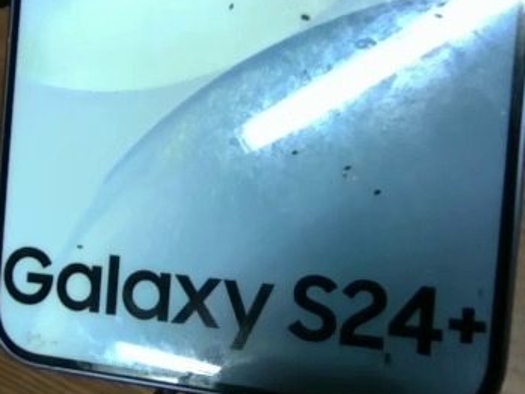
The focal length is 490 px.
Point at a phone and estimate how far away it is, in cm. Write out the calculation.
Pixel: (261, 153)
Edge pixels: (1, 162), (520, 200)
Size in pixels = √((520 - 1)² + (200 - 162)²) = 520 px
Real size ≈ 7.2 cm
Distance = focal length · real size / size in pixels = 490 · 7.2 / 520 = 6.8 cm
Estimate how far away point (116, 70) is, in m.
0.069
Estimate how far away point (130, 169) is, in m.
0.069
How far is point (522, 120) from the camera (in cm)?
6.1
